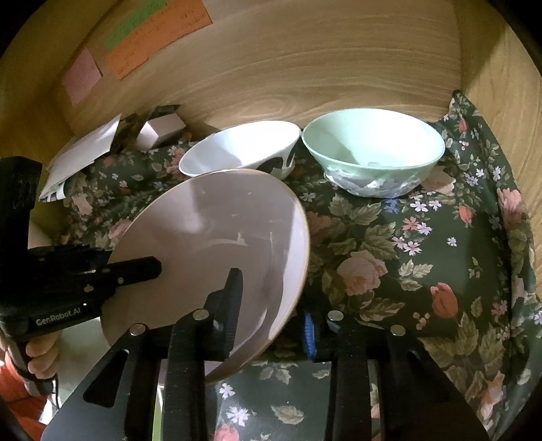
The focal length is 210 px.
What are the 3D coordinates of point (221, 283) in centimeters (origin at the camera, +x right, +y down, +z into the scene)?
(-3.4, 4.5, 15.4)

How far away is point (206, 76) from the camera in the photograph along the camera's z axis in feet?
0.773

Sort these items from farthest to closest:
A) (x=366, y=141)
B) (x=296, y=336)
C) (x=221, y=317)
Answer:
(x=366, y=141)
(x=296, y=336)
(x=221, y=317)

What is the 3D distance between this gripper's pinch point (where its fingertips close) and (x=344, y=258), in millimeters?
63

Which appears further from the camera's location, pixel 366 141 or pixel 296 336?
pixel 366 141

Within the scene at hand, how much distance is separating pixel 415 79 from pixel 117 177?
444mm

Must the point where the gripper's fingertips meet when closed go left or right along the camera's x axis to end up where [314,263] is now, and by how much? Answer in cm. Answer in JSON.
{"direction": "right", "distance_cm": 3.6}

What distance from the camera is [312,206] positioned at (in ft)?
0.629

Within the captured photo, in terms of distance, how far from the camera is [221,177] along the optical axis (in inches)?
6.53

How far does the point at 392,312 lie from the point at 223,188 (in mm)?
160

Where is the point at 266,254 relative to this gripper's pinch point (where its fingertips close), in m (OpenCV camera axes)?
(0.000, -0.016, 0.018)

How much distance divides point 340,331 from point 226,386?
0.094 meters

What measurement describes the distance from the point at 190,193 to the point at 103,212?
28.5cm

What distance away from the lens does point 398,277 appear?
12.5 cm

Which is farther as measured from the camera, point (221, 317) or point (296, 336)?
point (296, 336)

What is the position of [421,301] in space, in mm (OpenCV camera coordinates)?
(108, 53, 108)

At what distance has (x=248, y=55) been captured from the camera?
0.204 metres

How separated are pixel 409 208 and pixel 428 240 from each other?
3.7 centimetres

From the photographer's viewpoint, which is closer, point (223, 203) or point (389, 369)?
point (389, 369)

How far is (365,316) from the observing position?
0.389 feet

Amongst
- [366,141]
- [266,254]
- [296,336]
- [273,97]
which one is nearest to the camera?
[296,336]

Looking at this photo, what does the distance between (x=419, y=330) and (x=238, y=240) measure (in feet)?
0.500

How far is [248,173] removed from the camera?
0.501 ft

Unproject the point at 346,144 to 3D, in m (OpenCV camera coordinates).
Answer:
(0.097, -0.097, 0.225)

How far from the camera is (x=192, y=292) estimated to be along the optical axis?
154mm

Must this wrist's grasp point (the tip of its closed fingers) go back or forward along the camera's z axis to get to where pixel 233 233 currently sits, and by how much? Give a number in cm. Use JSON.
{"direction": "forward", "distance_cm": 4.1}

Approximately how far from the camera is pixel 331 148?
0.715ft
